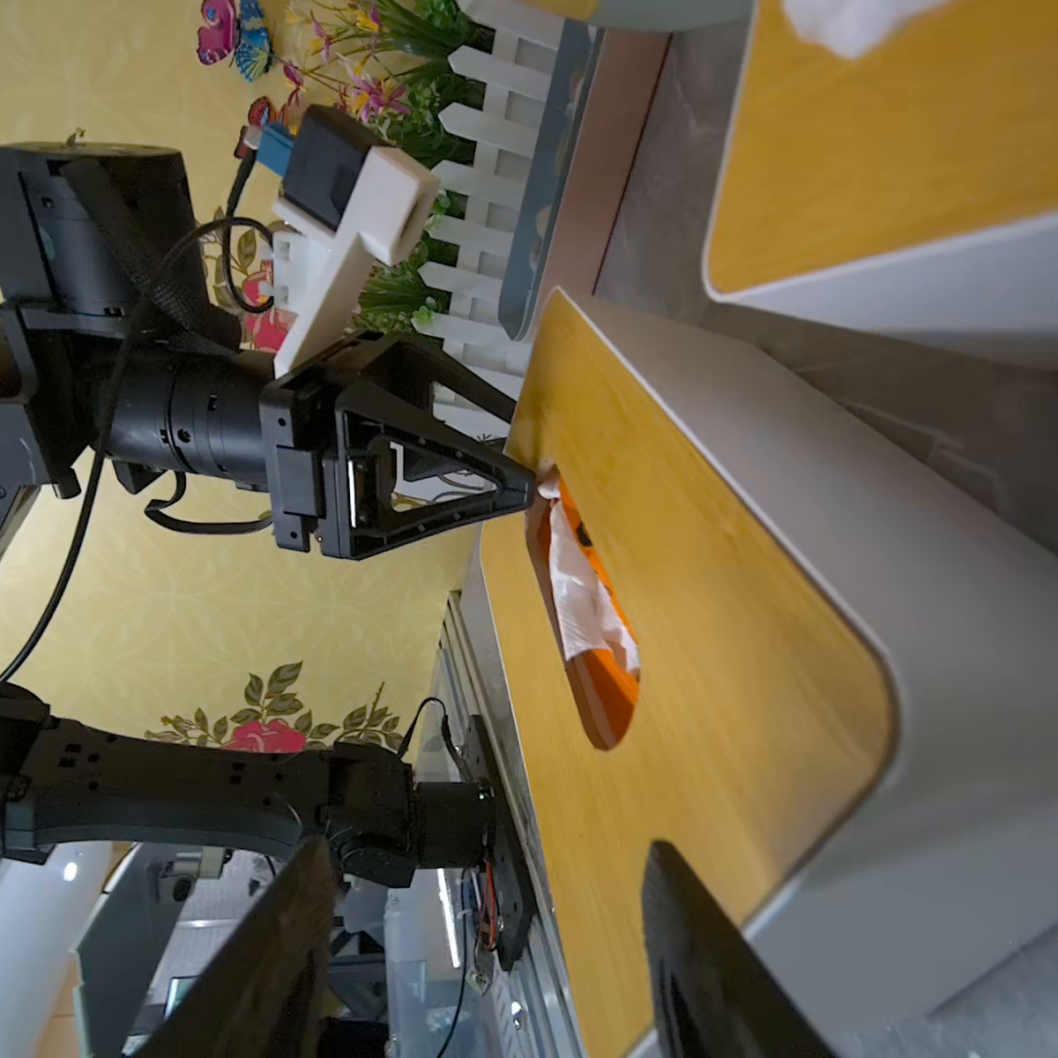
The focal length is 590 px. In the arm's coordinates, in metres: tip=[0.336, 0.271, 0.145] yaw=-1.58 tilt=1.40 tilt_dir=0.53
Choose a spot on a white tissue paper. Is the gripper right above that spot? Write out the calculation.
White tissue paper: at (590, 622)
Spot straight below the gripper: (1012, 887)
Offset right in the picture: about -0.042 m
Offset up in the picture: about 0.063 m
Picture right, in the arm's axes = (cos(yaw), sin(yaw)) = (cos(-1.58), sin(-1.58)) = (-0.009, -1.000)
Picture up, in the arm's axes = (-sin(yaw), cos(yaw)) = (1.000, -0.009)
Move = offset right * picture right + offset up * picture up = -0.042 * (-0.009, -1.000) + 0.063 * (1.000, -0.009) = (0.063, 0.041) m
Goal = tip + move = (0.336, 0.271) + (0.063, 0.041) = (0.399, 0.312) m
Distance to move = sqrt(0.063^2 + 0.041^2) = 0.075 m
Lined up (within 0.02 m)? 0.075 >= 0.02, so no
